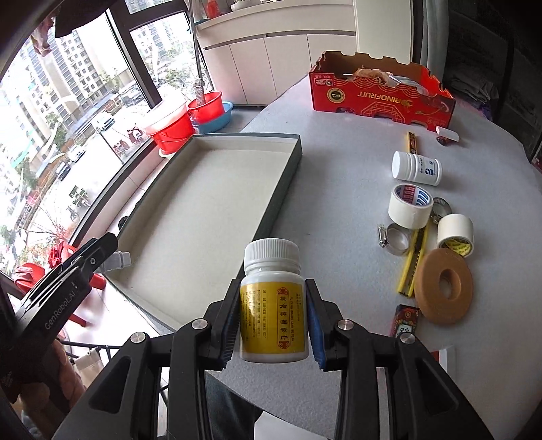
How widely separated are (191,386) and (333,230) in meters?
0.210

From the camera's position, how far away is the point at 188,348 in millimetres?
61

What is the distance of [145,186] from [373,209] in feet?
4.858

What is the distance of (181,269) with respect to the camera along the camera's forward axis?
9.14 inches

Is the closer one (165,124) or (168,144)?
(165,124)

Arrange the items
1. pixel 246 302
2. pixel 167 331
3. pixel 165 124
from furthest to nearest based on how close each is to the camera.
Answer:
1. pixel 165 124
2. pixel 167 331
3. pixel 246 302

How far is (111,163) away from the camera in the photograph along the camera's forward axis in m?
1.099

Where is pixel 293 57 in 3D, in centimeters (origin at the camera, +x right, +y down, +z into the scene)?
(11.7, -103.2, 91.2)

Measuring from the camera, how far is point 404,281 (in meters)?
0.175

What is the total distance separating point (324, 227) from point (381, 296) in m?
0.099

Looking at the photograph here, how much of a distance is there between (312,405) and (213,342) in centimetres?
14.7

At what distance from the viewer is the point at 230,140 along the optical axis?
318mm

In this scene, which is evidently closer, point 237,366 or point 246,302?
point 246,302

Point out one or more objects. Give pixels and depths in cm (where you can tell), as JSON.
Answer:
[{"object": "tan ring", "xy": [443, 286]}, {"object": "yellow cutter", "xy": [415, 260], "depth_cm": 18.4}, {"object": "small red box", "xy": [406, 320], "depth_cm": 15.4}, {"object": "red fruit carton", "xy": [382, 93], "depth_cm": 27.7}, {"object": "tray", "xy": [281, 189], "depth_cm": 24.5}, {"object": "white pill bottle", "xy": [272, 304], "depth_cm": 8.9}]

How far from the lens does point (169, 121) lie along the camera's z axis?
3.351 feet

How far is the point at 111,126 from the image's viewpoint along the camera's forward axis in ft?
3.203

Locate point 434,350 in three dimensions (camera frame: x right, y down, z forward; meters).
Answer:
(0.161, 0.119, 0.136)

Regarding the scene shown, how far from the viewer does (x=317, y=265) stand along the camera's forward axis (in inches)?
8.31
